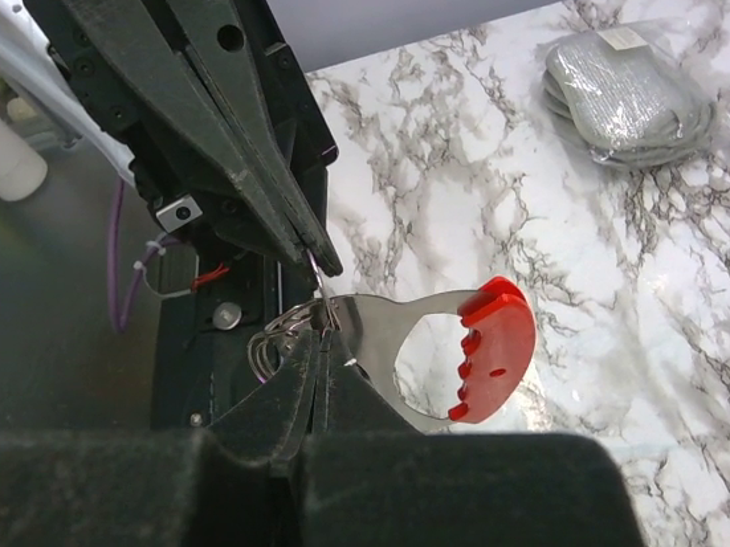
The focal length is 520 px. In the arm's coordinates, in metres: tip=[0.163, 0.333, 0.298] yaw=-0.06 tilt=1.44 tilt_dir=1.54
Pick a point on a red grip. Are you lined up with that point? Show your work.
Red grip: at (497, 345)
Going straight down, the gripper lands at: (425, 502)
Error right in the picture ≈ 0.053 m
Error up in the picture ≈ 0.021 m
Picture right, in the arm's axes = (cos(yaw), sin(yaw)) = (cos(-0.06), sin(-0.06)) = (0.998, -0.060)
Picture up, in the arm's axes = (-sin(yaw), cos(yaw)) = (0.060, 0.998)
Move = error right × picture right + error up × picture up = 0.053 × (0.998, -0.060) + 0.021 × (0.060, 0.998) = (0.054, 0.018) m
Goal = tip + move = (0.163, 0.333) + (0.054, 0.018) = (0.217, 0.351) m
Length of the move = √(0.054² + 0.018²) = 0.057 m
Lined up (within 0.02 m)? 0.057 ≥ 0.02, so no
